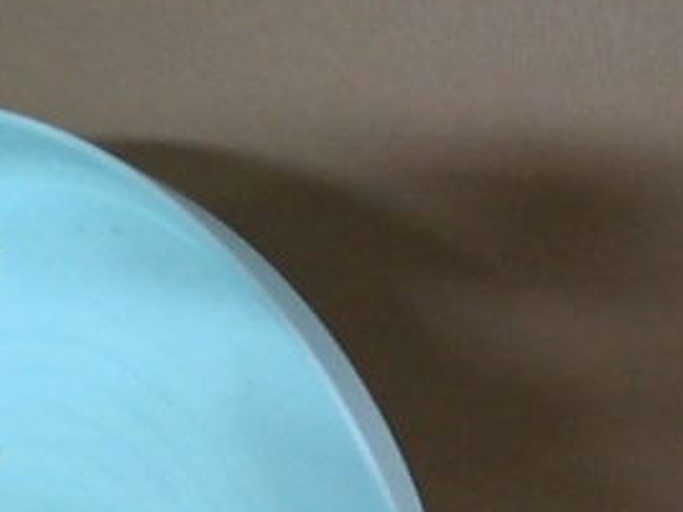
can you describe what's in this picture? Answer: part of a light blue, round, plate-like object fills the lower left, with a paler rim along its curved edge. it sits against a plain brown surface, with soft dark shadows spreading to the right. nothing else is clearly in view.
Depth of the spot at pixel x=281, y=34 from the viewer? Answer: 8.8 inches
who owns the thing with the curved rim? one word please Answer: unknown
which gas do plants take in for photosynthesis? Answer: carbon dioxide
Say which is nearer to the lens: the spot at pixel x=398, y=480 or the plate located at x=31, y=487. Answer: the spot at pixel x=398, y=480
